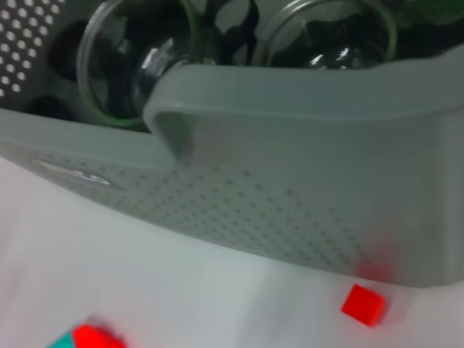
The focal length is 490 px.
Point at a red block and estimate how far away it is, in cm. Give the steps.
Location: (364, 305)
Edge pixels: (357, 319), (371, 291)
Apparent span = √((371 − 357)² + (319 − 291)²) = 31 px
Real span ≈ 1.5 cm
Distance from the camera = focal length × real span ÷ apparent span = 490 × 1.5 ÷ 31 = 23.7 cm
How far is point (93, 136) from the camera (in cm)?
14.4
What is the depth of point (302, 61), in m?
0.291
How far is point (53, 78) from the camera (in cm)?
38.8
